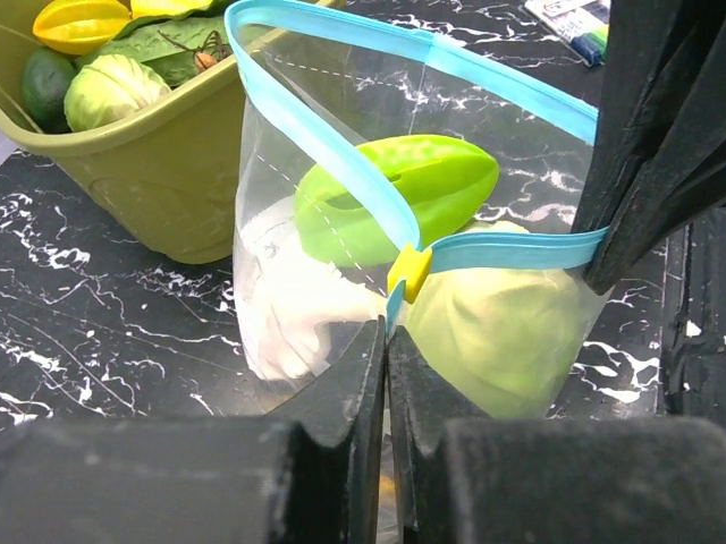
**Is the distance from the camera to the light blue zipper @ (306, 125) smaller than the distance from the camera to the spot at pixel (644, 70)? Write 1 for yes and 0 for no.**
0

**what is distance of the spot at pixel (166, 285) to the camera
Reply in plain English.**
In this image, the depth of the spot at pixel (166, 285) is roughly 448mm.

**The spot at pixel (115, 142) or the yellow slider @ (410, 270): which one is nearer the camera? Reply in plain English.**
Between the spot at pixel (115, 142) and the yellow slider @ (410, 270), the one more in the foreground is the yellow slider @ (410, 270).

